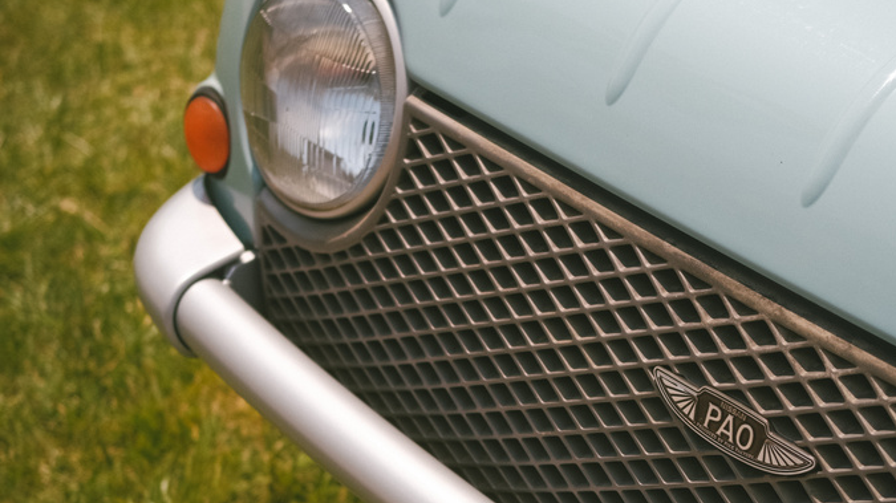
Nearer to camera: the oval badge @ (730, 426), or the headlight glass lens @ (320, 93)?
the oval badge

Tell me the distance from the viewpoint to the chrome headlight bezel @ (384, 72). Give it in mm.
1393 mm

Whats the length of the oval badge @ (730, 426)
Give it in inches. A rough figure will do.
4 in

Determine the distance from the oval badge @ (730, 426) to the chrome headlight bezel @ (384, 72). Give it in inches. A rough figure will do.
14 in

